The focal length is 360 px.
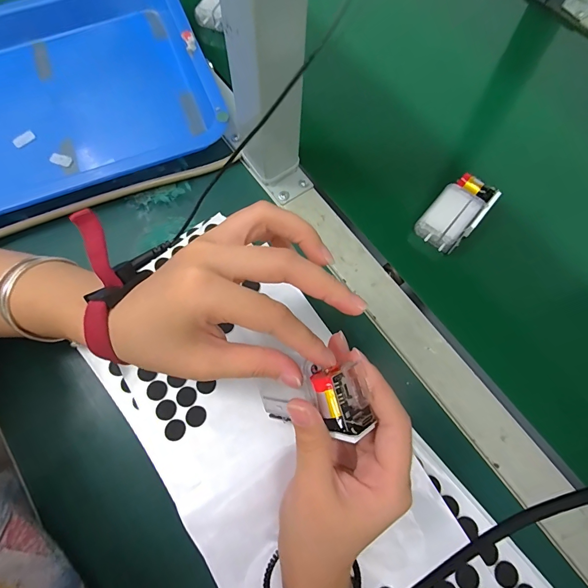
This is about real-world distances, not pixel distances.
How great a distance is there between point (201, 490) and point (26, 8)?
0.521 meters

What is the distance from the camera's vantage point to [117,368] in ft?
0.925

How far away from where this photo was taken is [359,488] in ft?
0.601

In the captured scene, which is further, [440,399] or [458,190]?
[458,190]

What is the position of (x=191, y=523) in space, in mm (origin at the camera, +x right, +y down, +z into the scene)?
(-68, 152, 239)

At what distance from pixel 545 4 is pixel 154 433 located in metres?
0.666

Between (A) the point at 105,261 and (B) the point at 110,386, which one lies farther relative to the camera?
(B) the point at 110,386

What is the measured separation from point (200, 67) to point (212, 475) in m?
0.392

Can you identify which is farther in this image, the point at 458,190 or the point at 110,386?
the point at 458,190

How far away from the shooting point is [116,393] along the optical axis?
27.5 cm

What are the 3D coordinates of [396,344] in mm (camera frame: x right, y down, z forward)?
(87, 43, 309)

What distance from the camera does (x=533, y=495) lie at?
0.895 feet

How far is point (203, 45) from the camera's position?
0.452 metres

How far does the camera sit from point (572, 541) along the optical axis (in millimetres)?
263

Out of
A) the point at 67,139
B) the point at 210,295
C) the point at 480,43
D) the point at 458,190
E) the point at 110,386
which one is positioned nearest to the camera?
the point at 210,295

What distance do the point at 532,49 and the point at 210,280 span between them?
0.623m

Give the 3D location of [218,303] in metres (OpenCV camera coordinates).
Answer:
(-0.033, 0.004, 0.161)

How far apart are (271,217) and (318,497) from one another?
14.2 centimetres

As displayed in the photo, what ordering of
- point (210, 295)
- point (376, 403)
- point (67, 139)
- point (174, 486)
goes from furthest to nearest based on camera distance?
1. point (67, 139)
2. point (174, 486)
3. point (376, 403)
4. point (210, 295)

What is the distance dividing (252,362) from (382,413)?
71 mm

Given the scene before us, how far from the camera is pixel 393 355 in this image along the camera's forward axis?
0.308 meters

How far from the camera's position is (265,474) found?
24.5 centimetres

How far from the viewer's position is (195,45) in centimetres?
37.7
